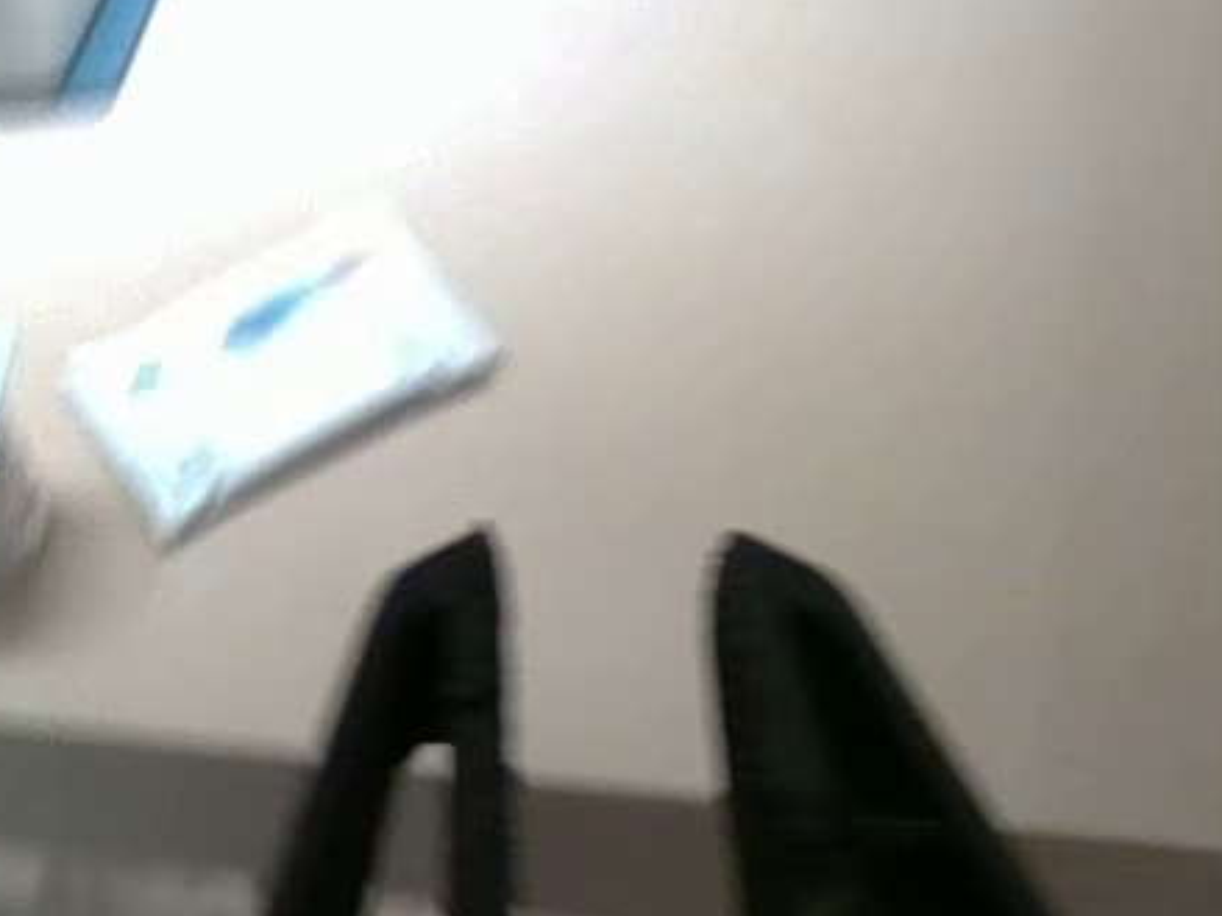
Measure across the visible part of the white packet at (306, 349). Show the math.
Actual span ≈ 12.9 cm
Endpoints: (106, 456), (443, 277)
Apparent span = √((443 - 106)² + (456 - 277)²) = 382 px
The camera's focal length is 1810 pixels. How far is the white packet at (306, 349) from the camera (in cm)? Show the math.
Depth = focal length · actual span / apparent span = 1810 · 12.9 / 382 = 61.1 cm
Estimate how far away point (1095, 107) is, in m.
0.618
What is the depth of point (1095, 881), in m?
0.470
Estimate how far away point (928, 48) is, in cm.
65.6
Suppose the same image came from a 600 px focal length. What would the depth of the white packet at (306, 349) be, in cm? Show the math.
Depth = focal length · actual span / apparent span = 600 · 12.9 / 382 = 20.3 cm
